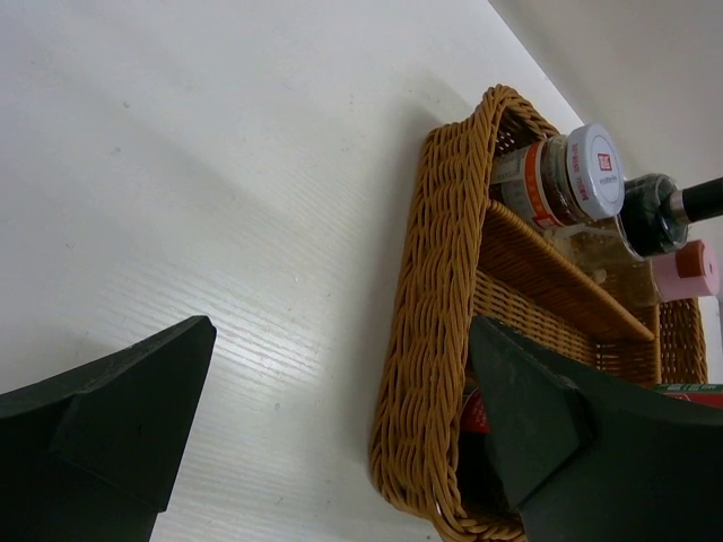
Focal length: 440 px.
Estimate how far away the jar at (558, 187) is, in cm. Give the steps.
True size ≈ 5.8 cm
Opposite edges: (542, 141), (571, 224)
Size in pixels = √((571 - 542)² + (224 - 141)²) = 88 px
Depth = focal length × true size / size in pixels = 440 × 5.8 / 88 = 29.0 cm
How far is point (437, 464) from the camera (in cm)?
20.6
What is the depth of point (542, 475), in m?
0.092
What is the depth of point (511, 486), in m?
0.112
